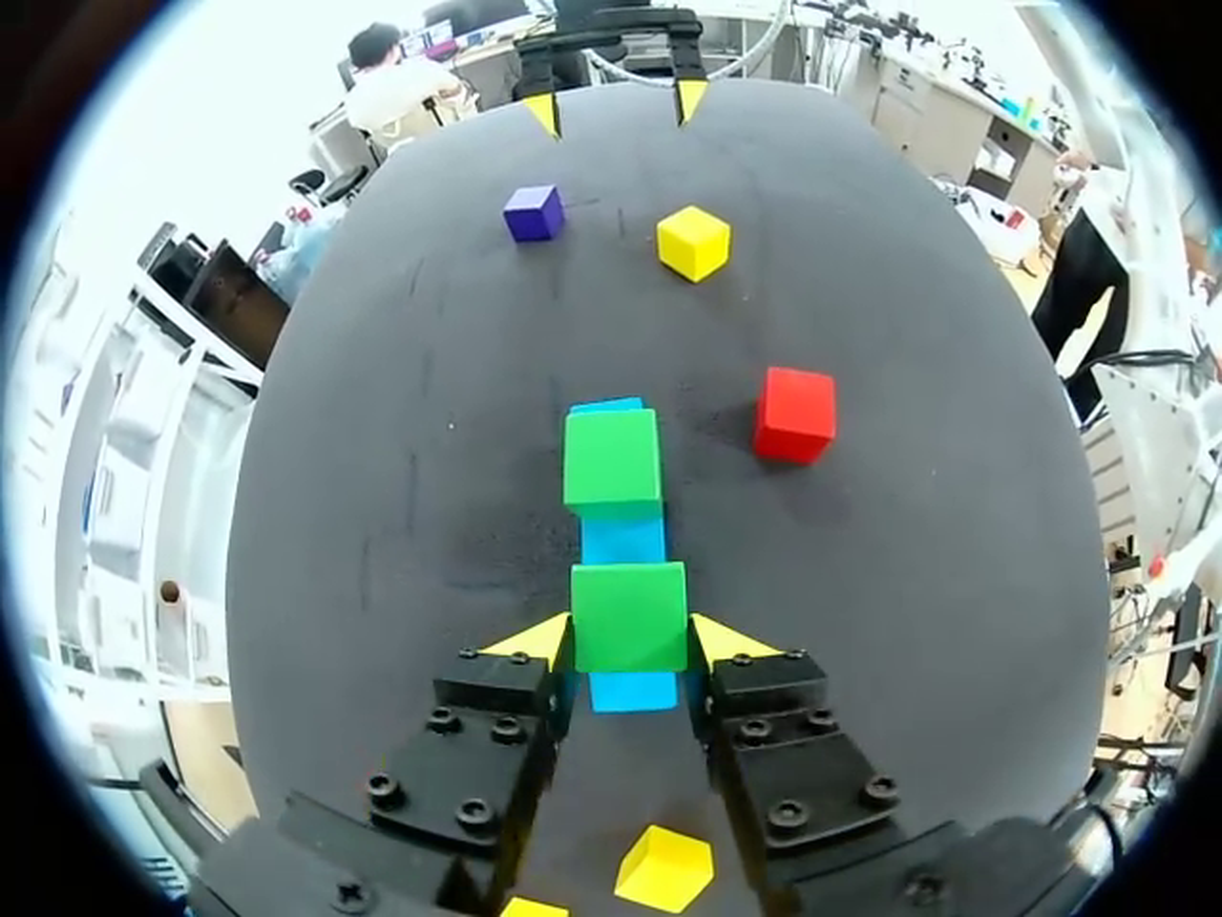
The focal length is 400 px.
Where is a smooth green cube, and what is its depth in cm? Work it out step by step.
Pixel: (629, 612)
Edges: (569, 618), (688, 618)
Size in the image = 688 − 569 = 119 px
Real size ≈ 3.2 cm
Distance = focal length × real size / size in the image = 400 × 3.2 / 119 = 10.8 cm
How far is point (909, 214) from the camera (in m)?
0.23
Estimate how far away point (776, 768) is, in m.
0.05
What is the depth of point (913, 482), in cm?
16.6
